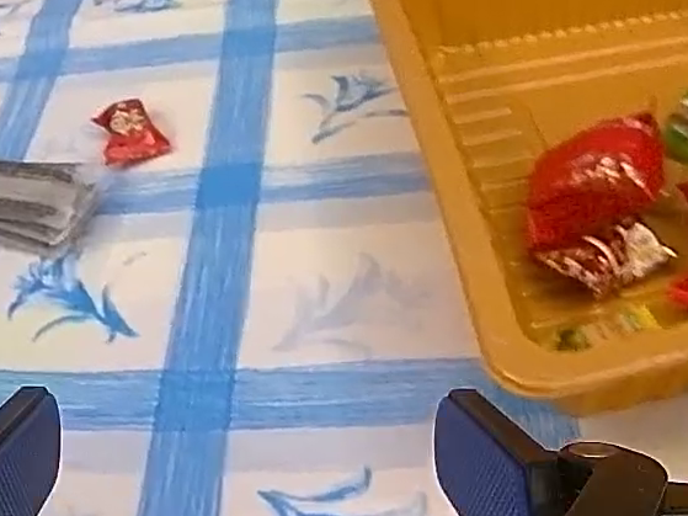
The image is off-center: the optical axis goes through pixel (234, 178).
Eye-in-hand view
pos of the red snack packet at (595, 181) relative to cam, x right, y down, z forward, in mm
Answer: [123, -2, 310]
